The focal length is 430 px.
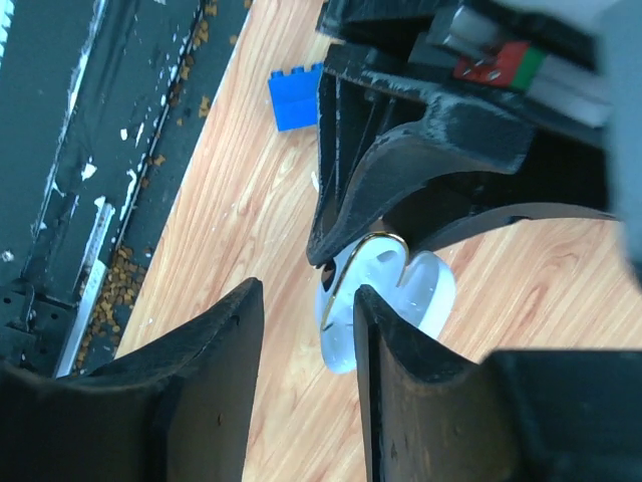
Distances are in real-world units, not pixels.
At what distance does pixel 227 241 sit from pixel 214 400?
1.018 ft

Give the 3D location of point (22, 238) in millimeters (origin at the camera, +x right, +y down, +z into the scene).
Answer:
(-253, -2, 365)

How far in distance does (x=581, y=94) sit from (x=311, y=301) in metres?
0.352

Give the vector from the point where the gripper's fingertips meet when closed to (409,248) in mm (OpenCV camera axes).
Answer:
(38, -14, 13)

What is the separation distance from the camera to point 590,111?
0.081 meters

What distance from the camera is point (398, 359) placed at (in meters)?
0.079

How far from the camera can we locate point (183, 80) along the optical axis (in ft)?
1.165

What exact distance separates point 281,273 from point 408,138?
32.6 cm

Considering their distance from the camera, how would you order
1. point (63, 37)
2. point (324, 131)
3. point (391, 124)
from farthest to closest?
1. point (63, 37)
2. point (324, 131)
3. point (391, 124)

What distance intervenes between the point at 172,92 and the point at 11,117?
123 mm

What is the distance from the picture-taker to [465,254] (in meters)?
0.412

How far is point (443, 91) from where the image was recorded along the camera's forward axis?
2.97 inches

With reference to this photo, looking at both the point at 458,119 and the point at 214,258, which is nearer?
the point at 458,119

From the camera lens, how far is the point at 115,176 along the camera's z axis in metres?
0.358

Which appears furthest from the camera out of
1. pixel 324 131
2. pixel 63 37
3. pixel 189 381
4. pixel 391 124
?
pixel 63 37

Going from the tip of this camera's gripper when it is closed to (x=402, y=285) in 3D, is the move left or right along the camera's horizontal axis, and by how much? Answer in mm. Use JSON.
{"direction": "right", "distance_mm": 36}

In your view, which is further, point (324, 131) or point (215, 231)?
point (215, 231)

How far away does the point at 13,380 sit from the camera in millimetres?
36

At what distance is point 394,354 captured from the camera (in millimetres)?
82

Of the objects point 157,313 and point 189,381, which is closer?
point 189,381

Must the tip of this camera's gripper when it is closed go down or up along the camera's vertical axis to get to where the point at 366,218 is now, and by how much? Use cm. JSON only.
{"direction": "up", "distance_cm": 2.5}

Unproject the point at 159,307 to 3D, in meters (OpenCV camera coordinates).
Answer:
(-0.150, 0.062, 0.403)

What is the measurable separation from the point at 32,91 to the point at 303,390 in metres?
0.359

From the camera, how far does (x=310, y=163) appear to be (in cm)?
36.9

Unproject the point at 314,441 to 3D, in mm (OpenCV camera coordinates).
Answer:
(-7, 222, 476)

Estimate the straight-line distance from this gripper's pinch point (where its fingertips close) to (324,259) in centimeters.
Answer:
2.8
